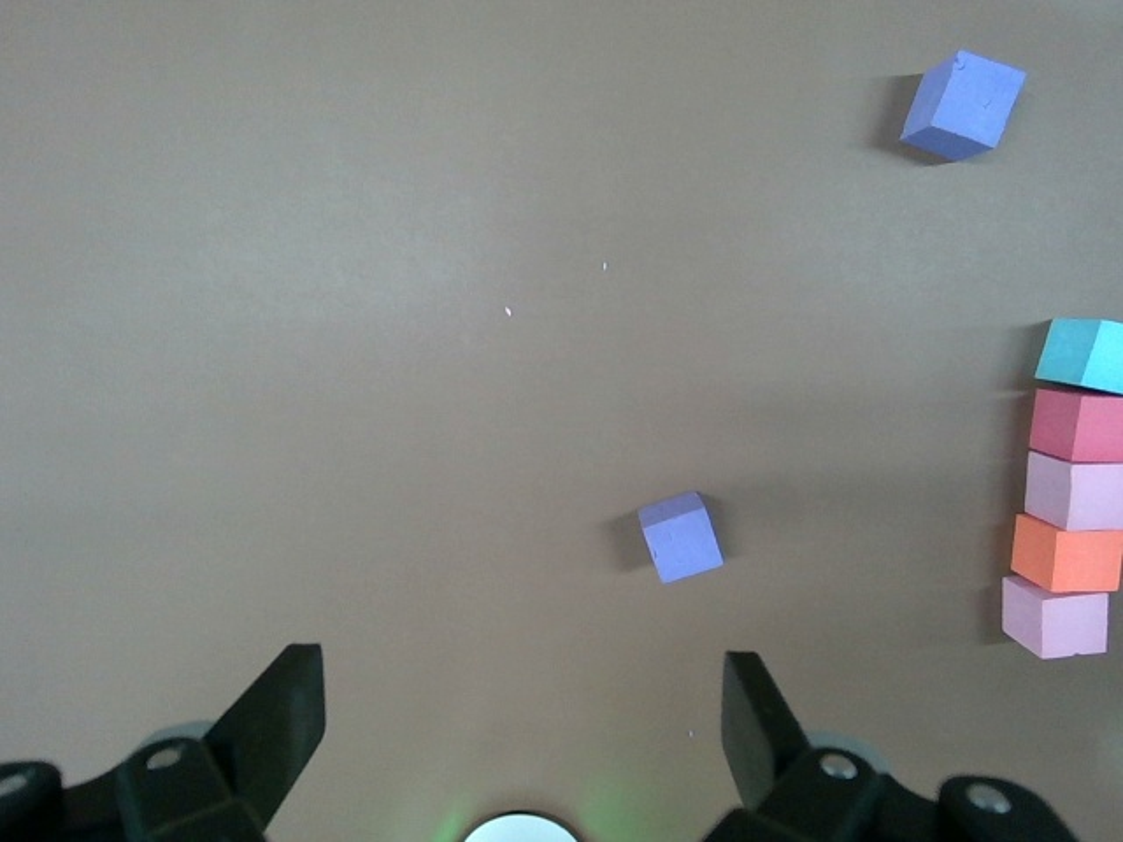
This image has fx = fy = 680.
**For a narrow frame that holds only half the photo, right or left, which half should go in so the light pink block @ (1078, 499) is excluded?**
left

**In OpenGL-style texture coordinates with v = 0 at the bottom of the image, which has the smaller v, the light blue block @ (965, 100) or the orange block @ (1062, 562)?**
the orange block

**Within the frame, could more equal-width items be lined up side by side to the right of the light pink block @ (1078, 499) than to its left?**
no

